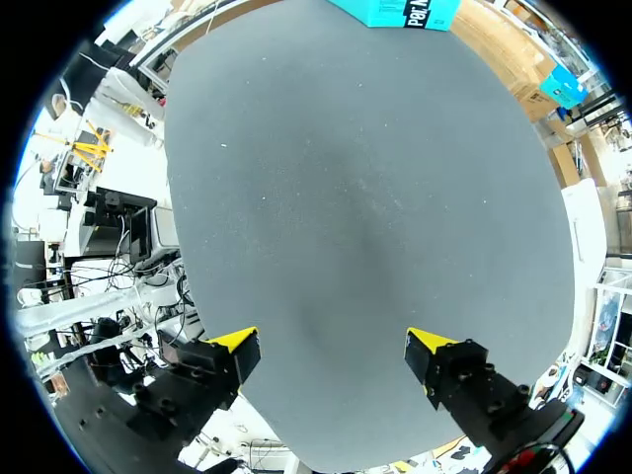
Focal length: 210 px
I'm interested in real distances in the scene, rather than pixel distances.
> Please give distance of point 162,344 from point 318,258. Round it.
1.04 m
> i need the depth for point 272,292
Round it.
0.24 m
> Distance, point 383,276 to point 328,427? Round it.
0.25 m
